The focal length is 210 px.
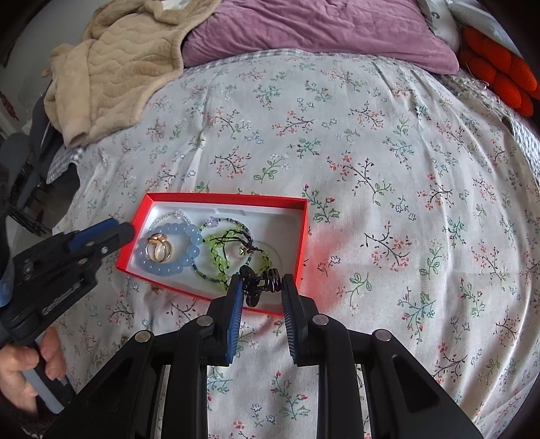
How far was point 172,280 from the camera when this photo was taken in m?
0.171

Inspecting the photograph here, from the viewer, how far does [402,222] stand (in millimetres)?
185

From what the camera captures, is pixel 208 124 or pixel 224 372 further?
pixel 208 124

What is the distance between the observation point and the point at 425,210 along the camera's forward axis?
0.597ft

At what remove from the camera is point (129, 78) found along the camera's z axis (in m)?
0.398

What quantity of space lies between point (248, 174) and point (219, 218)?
86mm

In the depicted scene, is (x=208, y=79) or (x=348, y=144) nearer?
(x=348, y=144)

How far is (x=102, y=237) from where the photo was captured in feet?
0.424

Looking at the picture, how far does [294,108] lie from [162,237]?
0.258 meters

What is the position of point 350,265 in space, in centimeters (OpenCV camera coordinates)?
(8.0, 3.4, 18.0)

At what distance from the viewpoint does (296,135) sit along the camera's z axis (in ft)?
0.866

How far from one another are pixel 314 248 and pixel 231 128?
0.726ft

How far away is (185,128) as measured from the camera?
1.063ft

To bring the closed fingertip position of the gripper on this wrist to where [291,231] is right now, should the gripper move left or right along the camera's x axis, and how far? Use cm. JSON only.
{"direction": "right", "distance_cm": 2.1}

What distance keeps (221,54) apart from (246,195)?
51.9 cm

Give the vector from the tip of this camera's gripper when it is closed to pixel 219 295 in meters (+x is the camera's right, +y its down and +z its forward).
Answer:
(-0.037, 0.017, 0.029)

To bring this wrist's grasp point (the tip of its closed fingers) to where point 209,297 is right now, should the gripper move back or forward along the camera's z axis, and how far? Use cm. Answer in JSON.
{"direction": "forward", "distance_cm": 2.7}

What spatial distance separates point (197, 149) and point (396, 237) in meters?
0.290

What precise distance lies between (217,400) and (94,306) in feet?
0.726

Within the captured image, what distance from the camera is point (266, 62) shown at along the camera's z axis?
1.037ft

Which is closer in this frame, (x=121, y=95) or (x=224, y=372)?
(x=224, y=372)

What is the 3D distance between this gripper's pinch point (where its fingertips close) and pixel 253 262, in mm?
43

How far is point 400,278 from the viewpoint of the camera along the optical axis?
161 millimetres

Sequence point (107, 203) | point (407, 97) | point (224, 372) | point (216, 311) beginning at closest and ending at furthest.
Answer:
point (216, 311) → point (224, 372) → point (407, 97) → point (107, 203)

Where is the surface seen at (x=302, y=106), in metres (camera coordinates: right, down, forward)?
(0.059, -0.186, 0.274)

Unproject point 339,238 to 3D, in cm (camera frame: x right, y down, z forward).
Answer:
(7.4, 1.0, 19.5)

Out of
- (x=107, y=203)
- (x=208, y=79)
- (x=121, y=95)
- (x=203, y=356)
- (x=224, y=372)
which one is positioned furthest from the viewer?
(x=121, y=95)
